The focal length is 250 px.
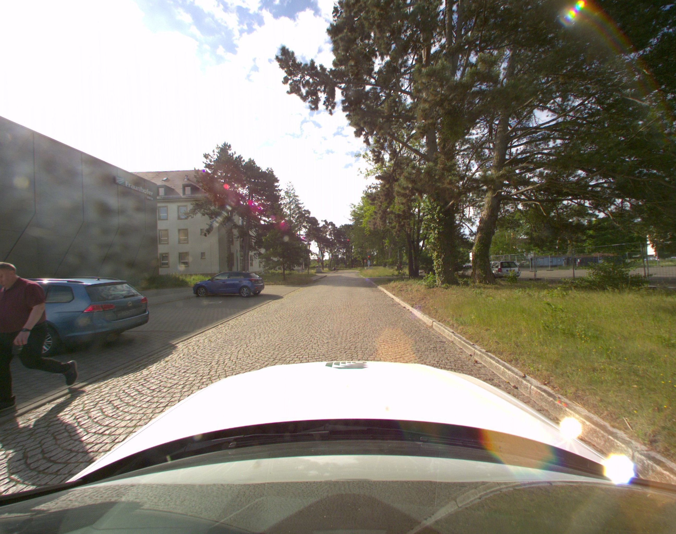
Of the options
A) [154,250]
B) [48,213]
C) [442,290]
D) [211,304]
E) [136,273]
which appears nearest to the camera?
[442,290]

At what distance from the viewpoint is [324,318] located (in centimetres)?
756

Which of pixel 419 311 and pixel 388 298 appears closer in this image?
pixel 419 311

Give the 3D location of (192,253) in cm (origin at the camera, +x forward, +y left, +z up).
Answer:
(3707, 2204, 174)

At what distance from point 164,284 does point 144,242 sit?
5725 mm

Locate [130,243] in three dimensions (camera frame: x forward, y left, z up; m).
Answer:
(22.07, 18.50, 1.86)

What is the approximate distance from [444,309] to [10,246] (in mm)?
22720

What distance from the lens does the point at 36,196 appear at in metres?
15.5

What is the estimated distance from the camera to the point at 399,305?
9851 mm

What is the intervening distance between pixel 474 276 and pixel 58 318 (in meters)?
13.8

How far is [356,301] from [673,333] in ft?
27.6

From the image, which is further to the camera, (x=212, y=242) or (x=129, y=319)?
(x=212, y=242)

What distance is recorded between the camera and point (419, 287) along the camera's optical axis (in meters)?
12.6

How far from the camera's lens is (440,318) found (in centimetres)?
657

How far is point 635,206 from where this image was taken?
8131mm

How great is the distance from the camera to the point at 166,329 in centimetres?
706

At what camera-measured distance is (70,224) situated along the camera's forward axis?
17.3 metres

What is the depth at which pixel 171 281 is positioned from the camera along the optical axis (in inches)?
837

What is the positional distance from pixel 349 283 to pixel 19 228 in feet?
69.6

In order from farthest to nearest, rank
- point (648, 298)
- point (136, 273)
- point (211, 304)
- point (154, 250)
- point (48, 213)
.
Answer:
1. point (154, 250)
2. point (136, 273)
3. point (48, 213)
4. point (211, 304)
5. point (648, 298)

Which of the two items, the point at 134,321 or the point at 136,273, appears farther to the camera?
the point at 136,273

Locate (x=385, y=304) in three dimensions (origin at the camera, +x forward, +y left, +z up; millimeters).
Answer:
(10186, -1716, -1533)

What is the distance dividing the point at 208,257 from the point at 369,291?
30.7 metres
